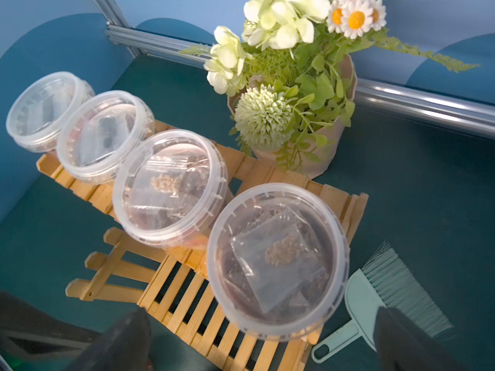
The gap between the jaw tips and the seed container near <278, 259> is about 36 millimetres.
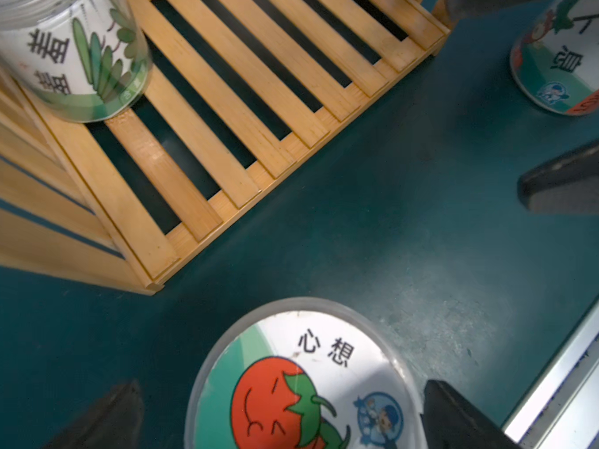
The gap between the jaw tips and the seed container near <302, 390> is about 7 millimetres.
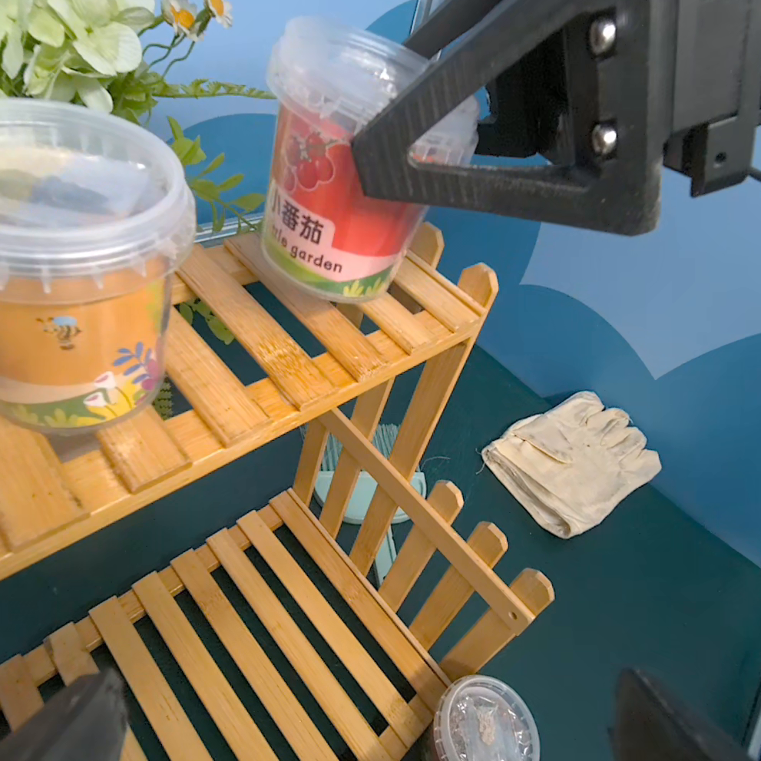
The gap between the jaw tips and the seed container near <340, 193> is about 121 millimetres.
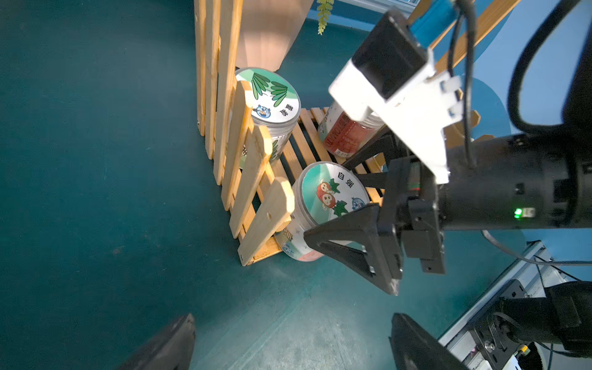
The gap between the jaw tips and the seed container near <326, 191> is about 119 millimetres.
